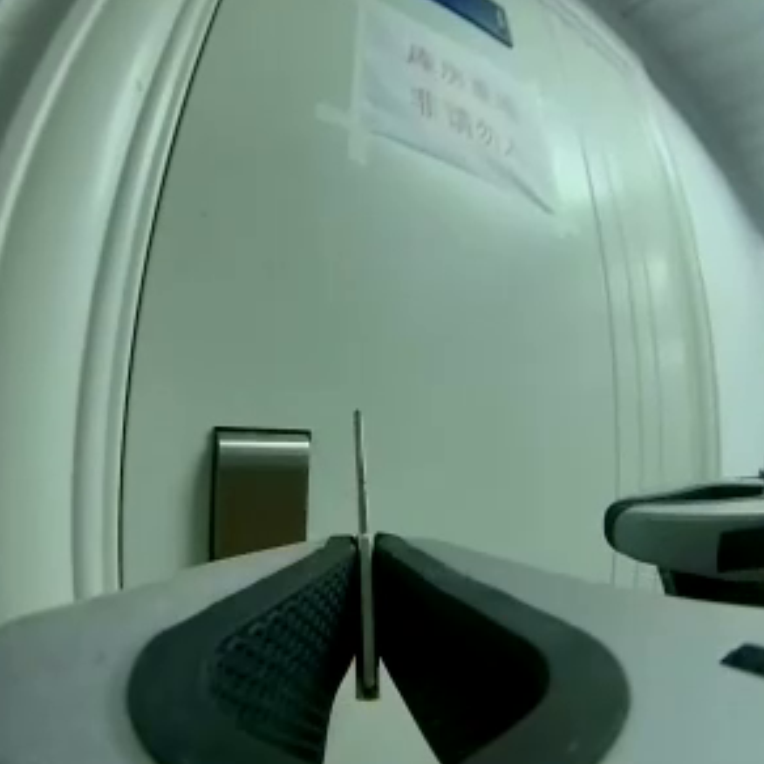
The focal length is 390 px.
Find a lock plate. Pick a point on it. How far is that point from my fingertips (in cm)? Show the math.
Where the fingertips would meet: at (379, 524), depth: about 11.0 cm
Lock plate: at (257, 493), depth: about 25.8 cm
Ahead = object depth - fingertip depth = 25.8 - 11.0 = 14.8 cm
Right of the fingertips: about -7.3 cm
Down from the fingertips: about 5.0 cm
Distance = sqrt(ahead^2 + right^2 + down^2) = sqrt(14.8^2 + (-7.3)^2 + 5.0^2) = 17.2 cm
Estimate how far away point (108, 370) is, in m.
0.230
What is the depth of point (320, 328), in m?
0.307
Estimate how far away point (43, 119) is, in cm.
20.4
